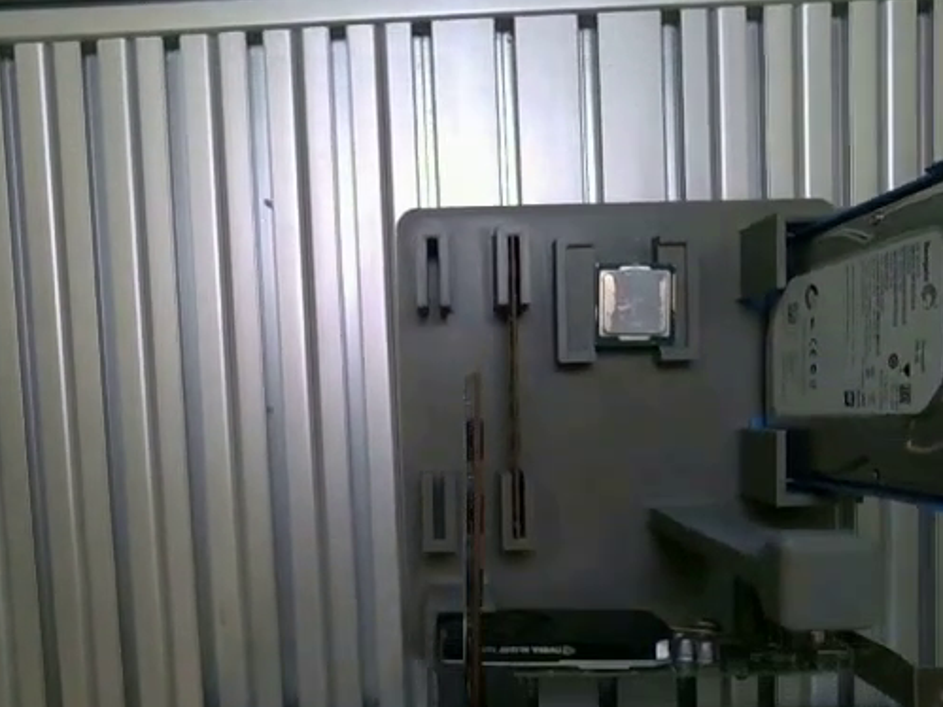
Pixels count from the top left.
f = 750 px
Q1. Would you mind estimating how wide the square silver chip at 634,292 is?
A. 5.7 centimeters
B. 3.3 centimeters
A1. B

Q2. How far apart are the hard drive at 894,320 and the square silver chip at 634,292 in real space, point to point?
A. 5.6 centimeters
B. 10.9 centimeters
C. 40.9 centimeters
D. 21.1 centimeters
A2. B

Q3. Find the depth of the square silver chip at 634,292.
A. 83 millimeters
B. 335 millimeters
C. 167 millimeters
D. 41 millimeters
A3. B

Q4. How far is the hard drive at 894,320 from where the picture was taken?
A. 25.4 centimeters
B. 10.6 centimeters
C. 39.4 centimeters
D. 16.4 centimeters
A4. A

